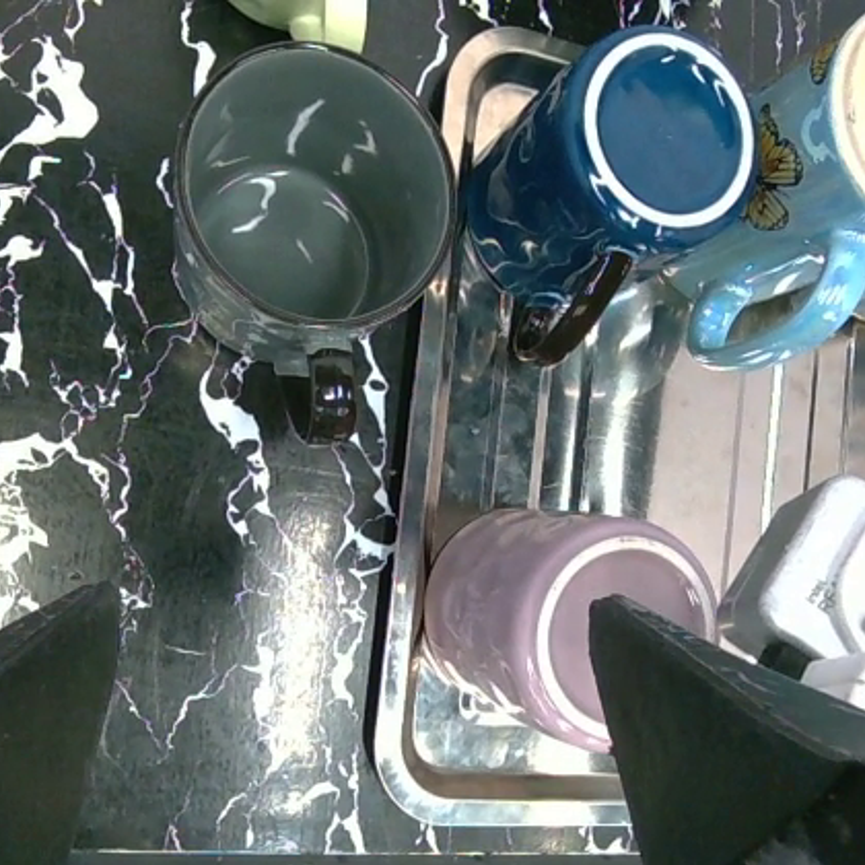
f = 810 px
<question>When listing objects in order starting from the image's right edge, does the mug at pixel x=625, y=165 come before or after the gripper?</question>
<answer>before</answer>
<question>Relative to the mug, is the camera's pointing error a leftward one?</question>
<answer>yes</answer>
